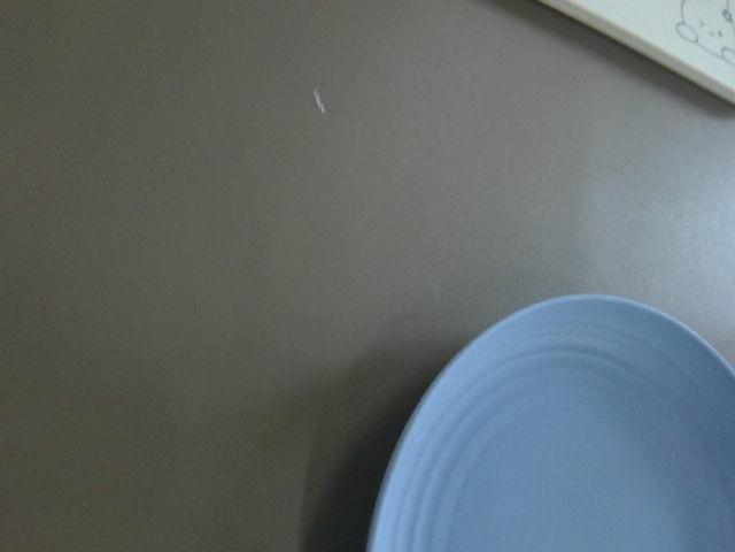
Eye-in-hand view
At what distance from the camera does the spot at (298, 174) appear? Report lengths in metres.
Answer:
0.225 m
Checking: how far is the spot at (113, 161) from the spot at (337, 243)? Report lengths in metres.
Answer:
0.090 m
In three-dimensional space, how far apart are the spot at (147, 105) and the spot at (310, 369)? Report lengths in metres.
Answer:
0.121 m
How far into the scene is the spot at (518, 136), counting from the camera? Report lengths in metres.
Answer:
0.275 m
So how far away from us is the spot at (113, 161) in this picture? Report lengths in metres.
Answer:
0.198 m
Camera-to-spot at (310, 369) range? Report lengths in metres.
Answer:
0.209 m
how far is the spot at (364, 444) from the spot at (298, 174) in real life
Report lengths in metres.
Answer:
0.114 m
